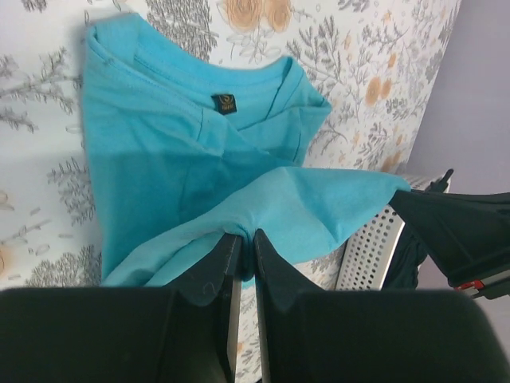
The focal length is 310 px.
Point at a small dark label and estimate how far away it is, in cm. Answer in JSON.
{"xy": [225, 101], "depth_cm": 24.6}
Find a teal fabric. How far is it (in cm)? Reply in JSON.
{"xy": [185, 175], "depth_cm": 24.7}
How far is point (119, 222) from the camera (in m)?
0.219
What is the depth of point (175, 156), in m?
0.236
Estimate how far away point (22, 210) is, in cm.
18.4
